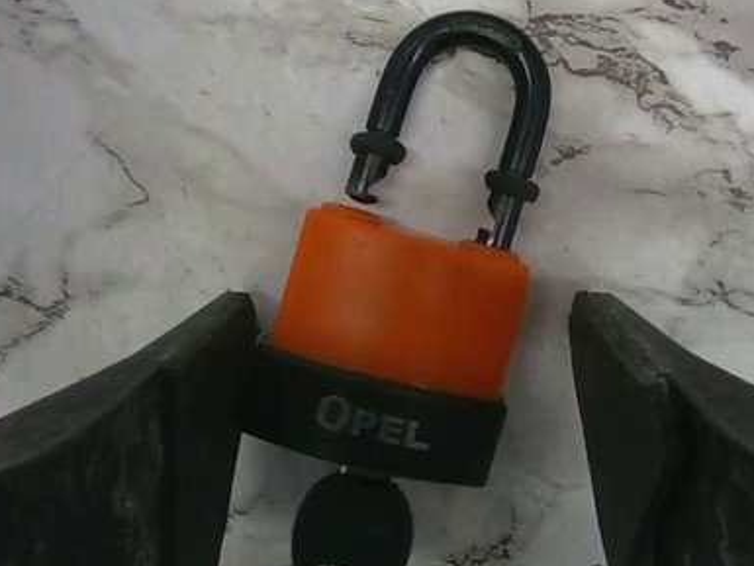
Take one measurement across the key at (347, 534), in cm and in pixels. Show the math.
Physical span ≈ 2.2 cm
Edge pixels: (294, 521), (410, 550)
Span in pixels = √((410 − 294)² + (550 − 521)²) = 120 px
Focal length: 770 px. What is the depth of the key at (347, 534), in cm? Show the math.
Distance = focal length × physical span ÷ span in pixels = 770 × 2.2 ÷ 120 = 14.1 cm
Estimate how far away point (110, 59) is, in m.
0.149
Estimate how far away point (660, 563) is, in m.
0.094
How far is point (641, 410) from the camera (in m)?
0.100
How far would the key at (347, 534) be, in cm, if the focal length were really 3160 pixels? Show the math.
Distance = focal length × physical span ÷ span in pixels = 3160 × 2.2 ÷ 120 = 57.9 cm
